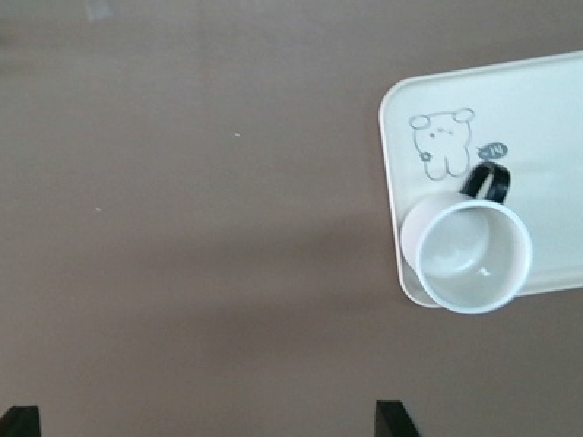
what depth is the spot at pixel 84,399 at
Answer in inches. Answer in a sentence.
The estimated depth of the spot at pixel 84,399 from the camera is 22.5 inches.
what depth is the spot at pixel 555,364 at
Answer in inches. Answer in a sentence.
The estimated depth of the spot at pixel 555,364 from the camera is 23.1 inches.
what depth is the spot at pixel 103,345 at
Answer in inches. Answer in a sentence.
The estimated depth of the spot at pixel 103,345 from the camera is 22.1 inches.
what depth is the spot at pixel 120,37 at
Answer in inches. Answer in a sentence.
The estimated depth of the spot at pixel 120,37 from the camera is 20.0 inches.
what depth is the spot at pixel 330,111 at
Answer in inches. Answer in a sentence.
The estimated depth of the spot at pixel 330,111 from the camera is 20.9 inches.
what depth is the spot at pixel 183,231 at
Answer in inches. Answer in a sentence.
The estimated depth of the spot at pixel 183,231 from the camera is 21.4 inches.
